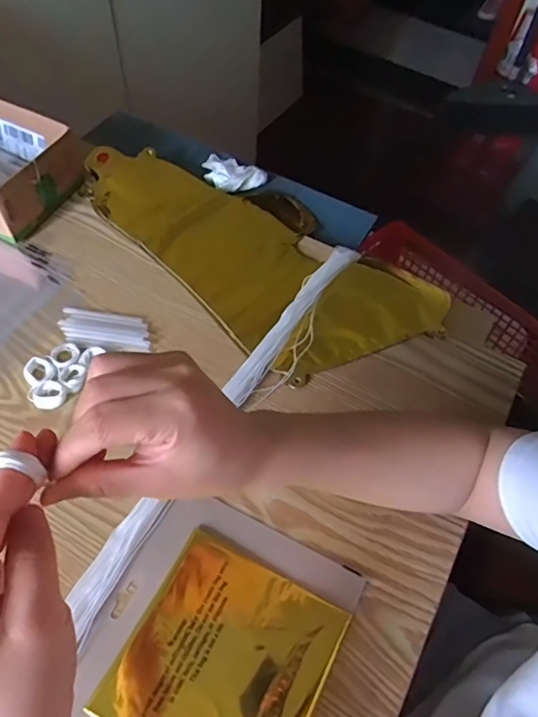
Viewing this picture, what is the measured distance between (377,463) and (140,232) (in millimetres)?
397

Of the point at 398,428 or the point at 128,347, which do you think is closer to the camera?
the point at 398,428

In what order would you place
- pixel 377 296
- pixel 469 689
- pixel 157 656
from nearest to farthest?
pixel 157 656
pixel 469 689
pixel 377 296

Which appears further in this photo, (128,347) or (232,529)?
(128,347)

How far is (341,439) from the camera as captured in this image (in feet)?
1.078

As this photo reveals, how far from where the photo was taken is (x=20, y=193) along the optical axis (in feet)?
1.842

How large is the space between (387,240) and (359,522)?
0.760 m

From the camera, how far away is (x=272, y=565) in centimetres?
40.4

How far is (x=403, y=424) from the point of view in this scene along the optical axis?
36.8cm

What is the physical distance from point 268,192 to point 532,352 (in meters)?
0.567

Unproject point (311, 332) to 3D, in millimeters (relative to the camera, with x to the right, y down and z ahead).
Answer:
(42, -26, 522)

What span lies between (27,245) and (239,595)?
43.3 centimetres

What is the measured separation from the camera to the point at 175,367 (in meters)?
0.248

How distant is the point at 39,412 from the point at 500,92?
2162mm

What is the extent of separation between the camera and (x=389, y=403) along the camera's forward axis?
49.3 centimetres

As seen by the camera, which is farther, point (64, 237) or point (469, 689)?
point (64, 237)

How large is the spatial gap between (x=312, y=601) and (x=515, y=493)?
0.164 meters

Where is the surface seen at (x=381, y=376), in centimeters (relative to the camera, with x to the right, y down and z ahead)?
(10.8, 1.7, 50.8)

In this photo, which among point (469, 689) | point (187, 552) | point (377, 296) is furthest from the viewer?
point (377, 296)

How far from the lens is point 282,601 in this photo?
0.388 meters

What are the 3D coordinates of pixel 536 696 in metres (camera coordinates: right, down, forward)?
(0.143, 0.180, 0.283)

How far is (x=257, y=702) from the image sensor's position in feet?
1.163

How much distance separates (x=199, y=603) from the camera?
1.245 feet
